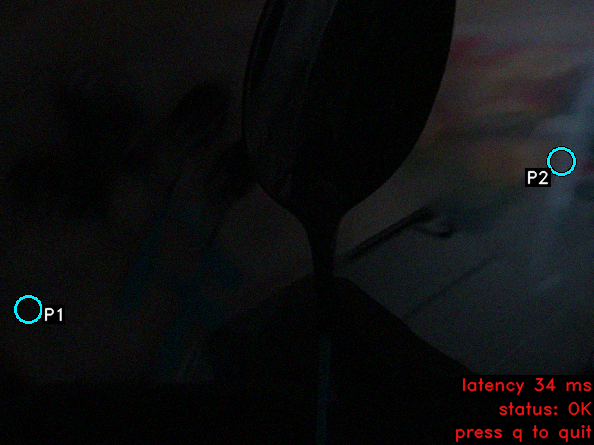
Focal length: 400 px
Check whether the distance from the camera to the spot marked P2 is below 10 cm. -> no
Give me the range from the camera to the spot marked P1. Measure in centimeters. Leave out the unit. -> 24.6
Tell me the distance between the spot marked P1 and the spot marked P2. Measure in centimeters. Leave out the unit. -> 33.3
